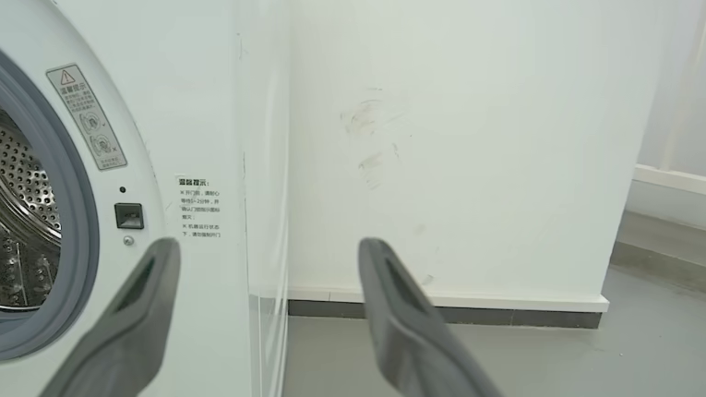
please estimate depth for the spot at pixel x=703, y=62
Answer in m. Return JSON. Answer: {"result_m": 1.440}
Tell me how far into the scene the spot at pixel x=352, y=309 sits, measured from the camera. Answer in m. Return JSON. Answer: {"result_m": 1.076}
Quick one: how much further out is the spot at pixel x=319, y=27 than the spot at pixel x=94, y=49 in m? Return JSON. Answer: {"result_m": 0.593}
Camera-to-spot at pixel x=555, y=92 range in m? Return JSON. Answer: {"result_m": 0.940}
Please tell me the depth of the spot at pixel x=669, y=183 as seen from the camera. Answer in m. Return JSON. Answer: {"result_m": 1.544}
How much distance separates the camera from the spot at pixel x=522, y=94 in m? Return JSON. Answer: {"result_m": 0.939}
